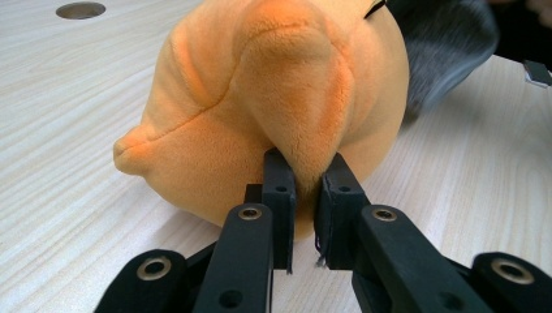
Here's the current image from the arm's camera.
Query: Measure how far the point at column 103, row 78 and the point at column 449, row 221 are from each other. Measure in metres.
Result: 0.279 metres.
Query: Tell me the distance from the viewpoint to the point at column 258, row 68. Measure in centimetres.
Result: 7.9 centimetres.
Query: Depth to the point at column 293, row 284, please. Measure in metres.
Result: 0.138 metres.
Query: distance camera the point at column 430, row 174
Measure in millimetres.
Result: 196 millimetres.
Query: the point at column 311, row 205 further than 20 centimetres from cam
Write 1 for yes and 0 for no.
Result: 0
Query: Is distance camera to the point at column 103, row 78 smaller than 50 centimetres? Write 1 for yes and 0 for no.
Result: 1
